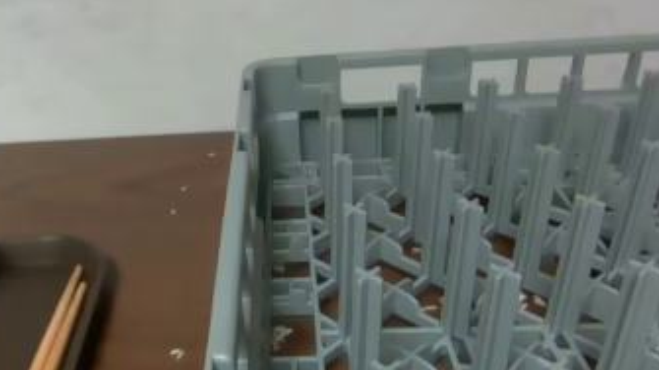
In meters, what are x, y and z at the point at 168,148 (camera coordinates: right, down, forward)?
(-0.148, -0.034, 0.573)

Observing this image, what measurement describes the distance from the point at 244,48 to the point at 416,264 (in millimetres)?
274

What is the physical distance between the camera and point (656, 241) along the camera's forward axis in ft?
1.282

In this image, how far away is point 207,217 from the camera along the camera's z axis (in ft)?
1.528

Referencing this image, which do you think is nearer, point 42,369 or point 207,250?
point 42,369

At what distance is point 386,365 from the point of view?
0.324 meters

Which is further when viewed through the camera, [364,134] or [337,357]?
[364,134]

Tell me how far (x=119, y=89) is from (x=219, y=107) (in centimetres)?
9.6

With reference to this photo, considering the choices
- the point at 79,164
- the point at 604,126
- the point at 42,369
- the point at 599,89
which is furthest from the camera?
the point at 79,164

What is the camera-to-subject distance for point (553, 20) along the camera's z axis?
58.2cm

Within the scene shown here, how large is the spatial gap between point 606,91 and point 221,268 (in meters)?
0.332

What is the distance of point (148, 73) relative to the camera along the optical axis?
1.888 feet

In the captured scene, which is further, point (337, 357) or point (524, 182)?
point (524, 182)

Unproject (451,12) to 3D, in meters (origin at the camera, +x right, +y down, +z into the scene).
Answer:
(0.099, -0.145, 0.573)

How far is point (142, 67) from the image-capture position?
1.878ft

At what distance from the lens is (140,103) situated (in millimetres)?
587

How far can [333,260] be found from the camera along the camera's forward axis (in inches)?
15.96

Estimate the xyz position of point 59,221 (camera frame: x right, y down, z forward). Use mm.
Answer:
(-207, 27, 465)

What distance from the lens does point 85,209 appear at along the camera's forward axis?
480mm

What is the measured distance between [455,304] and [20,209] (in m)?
0.347

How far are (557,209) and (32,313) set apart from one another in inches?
13.26

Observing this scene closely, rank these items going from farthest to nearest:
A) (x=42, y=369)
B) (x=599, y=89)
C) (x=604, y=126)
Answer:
(x=599, y=89) → (x=604, y=126) → (x=42, y=369)

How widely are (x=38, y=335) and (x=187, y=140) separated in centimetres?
27.6
